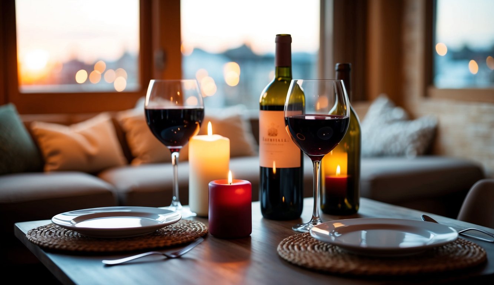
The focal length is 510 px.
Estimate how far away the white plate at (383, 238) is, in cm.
82.8
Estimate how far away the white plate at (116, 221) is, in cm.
95.4
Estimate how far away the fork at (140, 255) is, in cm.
79.9
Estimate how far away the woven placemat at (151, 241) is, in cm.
87.7
